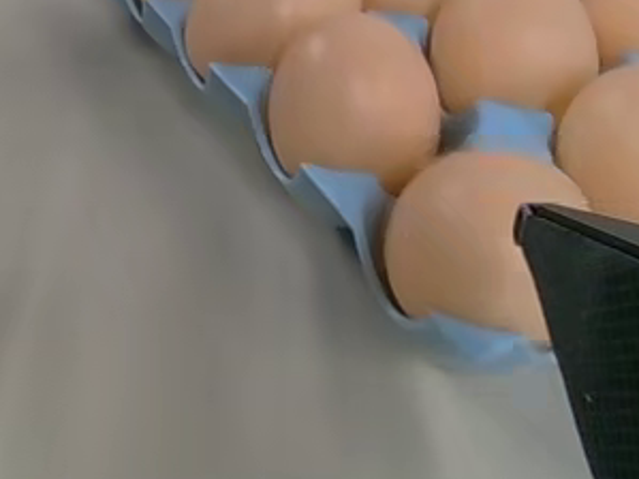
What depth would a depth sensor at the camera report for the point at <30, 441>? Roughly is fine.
Approx. 174 mm
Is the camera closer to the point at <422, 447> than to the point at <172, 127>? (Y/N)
Y
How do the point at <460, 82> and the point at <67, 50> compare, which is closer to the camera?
The point at <460, 82>
